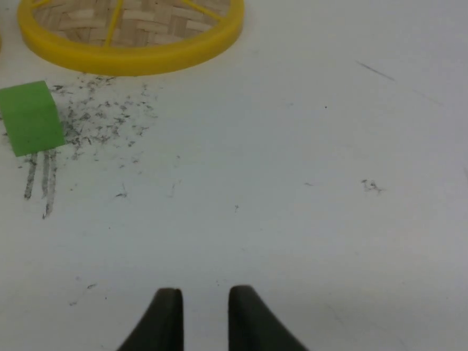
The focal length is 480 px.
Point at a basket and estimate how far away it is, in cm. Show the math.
Pixel: (110, 37)
Edges: (23, 37), (237, 37)
Apparent size = 237 - 23 = 214 px
Actual size ≈ 19.4 cm
Depth = focal length * actual size / apparent size = 480 * 19.4 / 214 = 43.5 cm
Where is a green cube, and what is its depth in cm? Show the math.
Pixel: (26, 102)
Edges: (20, 85), (41, 150)
Apparent size = sqrt((41 - 20)^2 + (150 - 85)^2) = 68 px
Actual size ≈ 4.6 cm
Depth = focal length * actual size / apparent size = 480 * 4.6 / 68 = 32.5 cm
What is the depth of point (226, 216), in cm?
29.2
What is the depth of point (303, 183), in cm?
31.3
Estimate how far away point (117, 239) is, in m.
0.280
